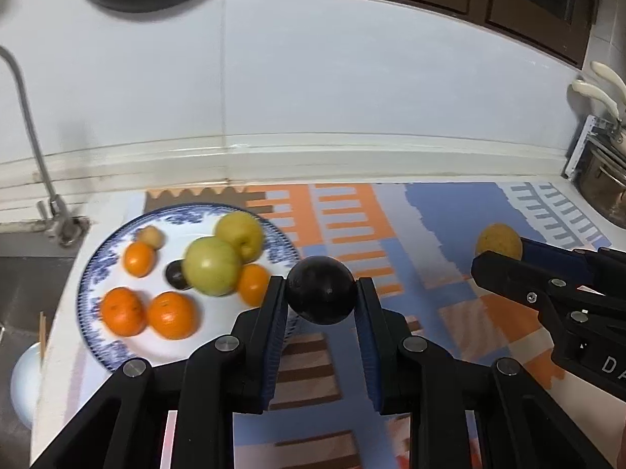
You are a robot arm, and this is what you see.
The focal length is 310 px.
Moving the yellow fruit at 500,238 away from the photo's centre by pushing: which side is the pusher on, left or right? left
To bring the camera into contact with one of the dark round fruit at 319,288 or the large green fruit at 212,264, which needs less travel? the dark round fruit
If a photographer sorted just the yellow fruit at 500,238 and the large green fruit at 212,264 into near and far layers, would the large green fruit at 212,264 go in the foreground or the background? the background
Which direction, left or right, should a viewer glance to move from the dark round fruit at 319,288 over to the yellow fruit at 500,238 in this picture? right
